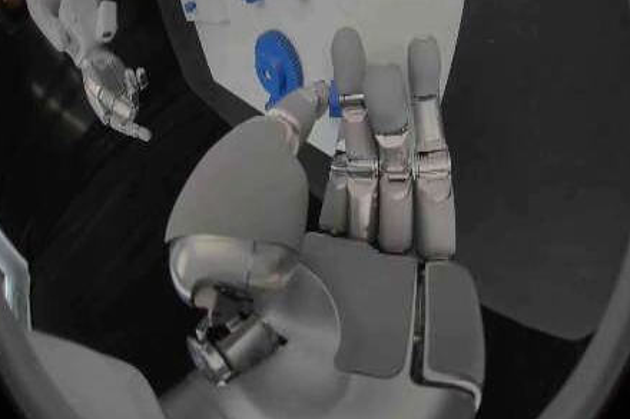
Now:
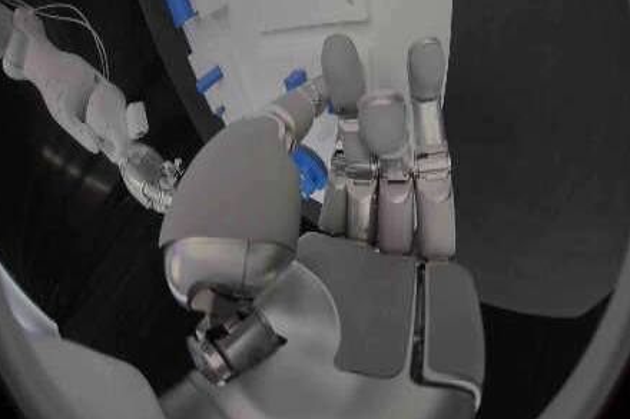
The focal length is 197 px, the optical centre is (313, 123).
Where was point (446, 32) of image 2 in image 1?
out of view
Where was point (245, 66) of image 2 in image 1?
out of view
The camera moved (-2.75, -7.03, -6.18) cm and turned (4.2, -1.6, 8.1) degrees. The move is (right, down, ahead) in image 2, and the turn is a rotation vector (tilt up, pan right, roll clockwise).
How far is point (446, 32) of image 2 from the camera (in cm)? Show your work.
Same point in image 1: out of view, so can't triangulate
Estimated depth ~ 10.1 cm
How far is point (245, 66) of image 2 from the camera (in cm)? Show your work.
Same point in image 1: out of view, so can't triangulate
Estimated depth ~ 23.0 cm
